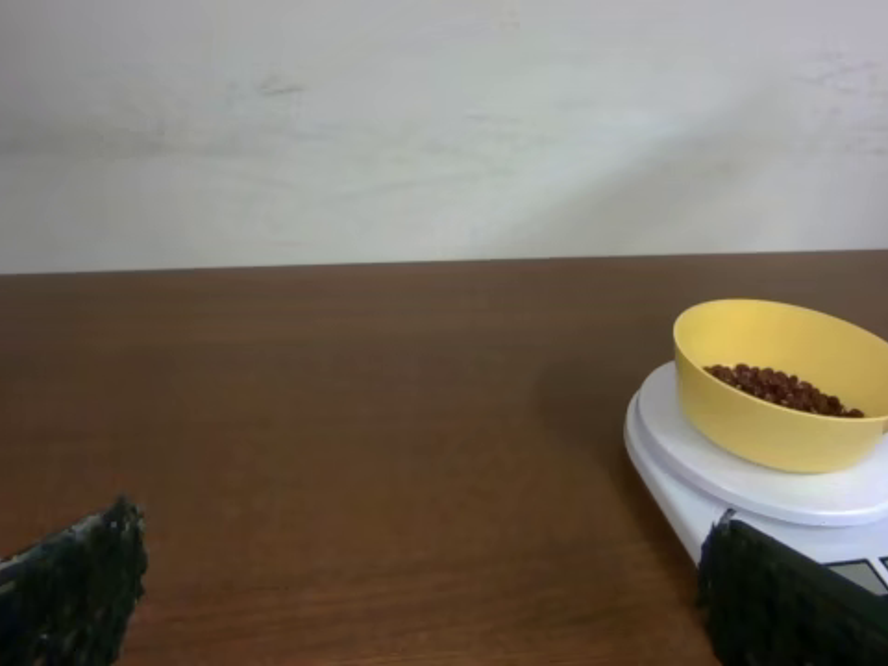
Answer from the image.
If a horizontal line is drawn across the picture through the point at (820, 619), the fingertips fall above it.
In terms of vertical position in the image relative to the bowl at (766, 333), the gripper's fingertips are further down.
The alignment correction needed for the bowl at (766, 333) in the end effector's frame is 209 millimeters right and 92 millimeters down.
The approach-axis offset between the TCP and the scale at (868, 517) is 151 millimeters.
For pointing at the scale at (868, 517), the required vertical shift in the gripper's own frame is down.
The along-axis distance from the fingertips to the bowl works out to 266 millimeters.
